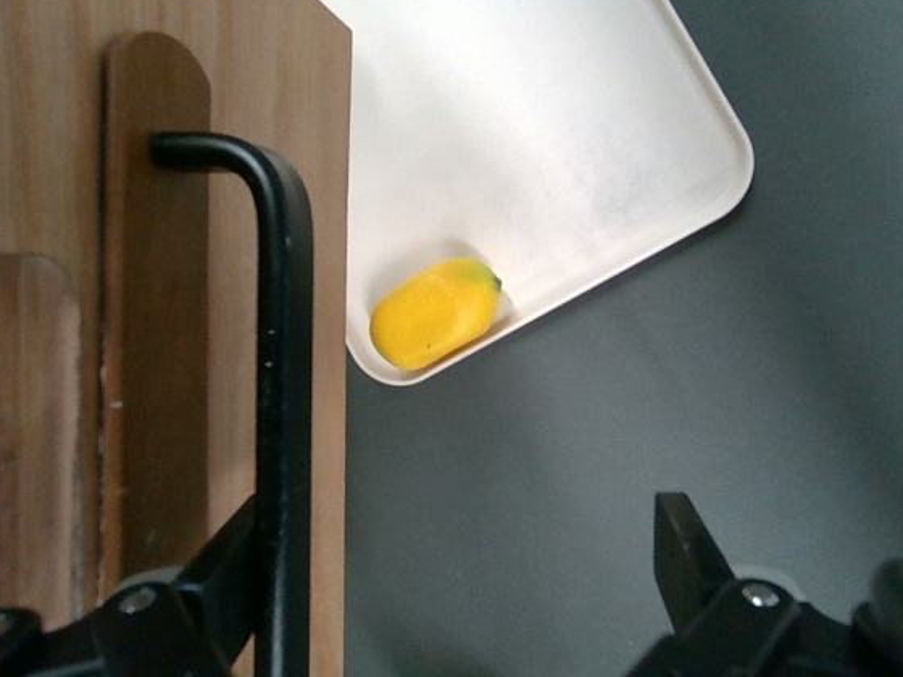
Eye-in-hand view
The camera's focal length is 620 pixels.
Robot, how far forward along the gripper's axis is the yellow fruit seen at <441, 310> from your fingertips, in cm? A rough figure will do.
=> 19
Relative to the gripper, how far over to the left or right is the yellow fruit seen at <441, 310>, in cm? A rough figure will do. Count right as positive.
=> -3
